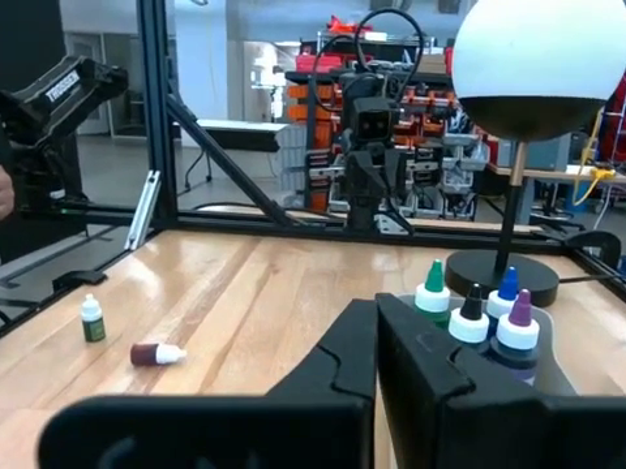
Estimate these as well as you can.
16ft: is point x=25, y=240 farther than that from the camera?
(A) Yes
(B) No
(B) No

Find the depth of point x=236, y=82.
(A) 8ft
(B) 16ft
(B) 16ft

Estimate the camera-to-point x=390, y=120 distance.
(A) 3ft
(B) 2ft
(B) 2ft

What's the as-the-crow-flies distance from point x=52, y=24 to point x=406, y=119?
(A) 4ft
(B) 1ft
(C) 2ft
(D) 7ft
(D) 7ft

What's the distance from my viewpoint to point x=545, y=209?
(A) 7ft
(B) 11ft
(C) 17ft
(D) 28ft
(B) 11ft

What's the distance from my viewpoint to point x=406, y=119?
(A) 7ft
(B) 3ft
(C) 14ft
(A) 7ft

